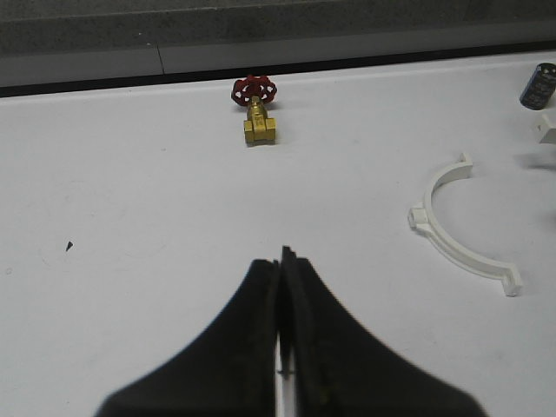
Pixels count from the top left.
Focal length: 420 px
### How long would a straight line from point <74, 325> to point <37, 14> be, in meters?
~0.328 m

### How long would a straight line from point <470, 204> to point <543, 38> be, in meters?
~0.314 m

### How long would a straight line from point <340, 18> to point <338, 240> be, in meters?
~0.266 m

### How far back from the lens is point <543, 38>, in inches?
~22.5 in

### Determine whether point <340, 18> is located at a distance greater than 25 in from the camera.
No

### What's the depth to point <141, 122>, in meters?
~0.494 m

